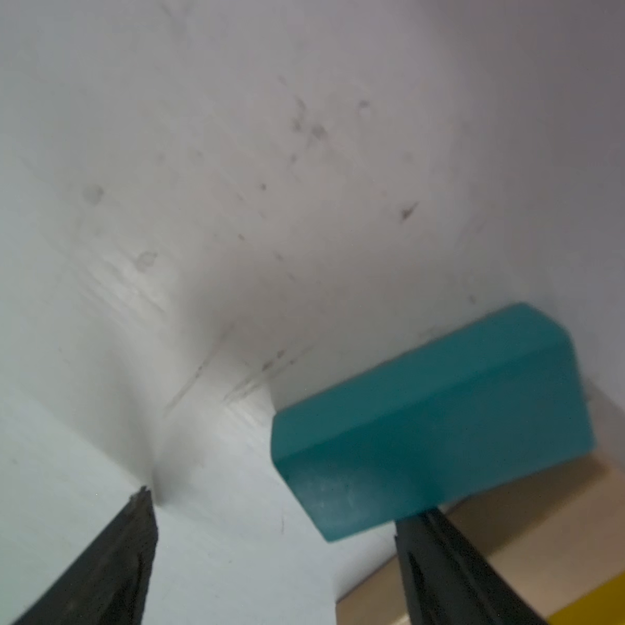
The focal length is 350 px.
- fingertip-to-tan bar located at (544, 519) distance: 6 centimeters
